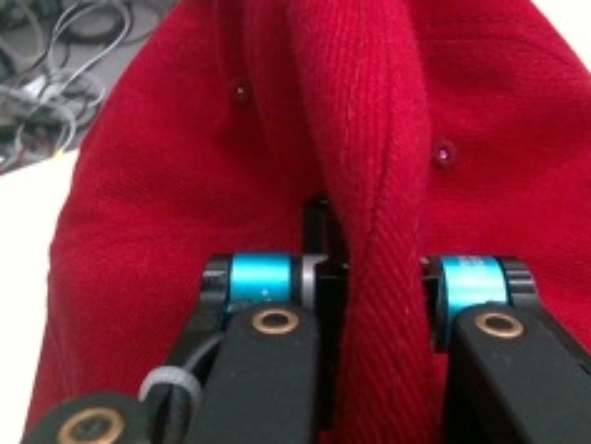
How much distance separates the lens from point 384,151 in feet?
0.276

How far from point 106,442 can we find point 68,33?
59.10 inches

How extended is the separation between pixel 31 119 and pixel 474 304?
1.264 meters

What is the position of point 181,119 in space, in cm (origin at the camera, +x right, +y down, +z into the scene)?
(-3.2, -2.9, 15.5)

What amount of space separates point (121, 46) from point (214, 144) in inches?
51.96

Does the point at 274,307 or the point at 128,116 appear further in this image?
the point at 128,116

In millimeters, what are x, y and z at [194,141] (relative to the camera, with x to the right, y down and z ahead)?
(-28, -22, 151)

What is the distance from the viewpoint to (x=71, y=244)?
133 mm

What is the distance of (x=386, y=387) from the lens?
7.4 centimetres

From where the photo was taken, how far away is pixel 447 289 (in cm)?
8.4

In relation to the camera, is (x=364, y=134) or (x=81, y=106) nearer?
(x=364, y=134)

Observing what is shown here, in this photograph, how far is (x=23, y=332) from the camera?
0.780 ft

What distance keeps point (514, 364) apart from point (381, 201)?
0.097 ft

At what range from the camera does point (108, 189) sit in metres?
0.142

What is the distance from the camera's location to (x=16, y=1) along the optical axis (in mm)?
1295

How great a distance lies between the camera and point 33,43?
51.68 inches
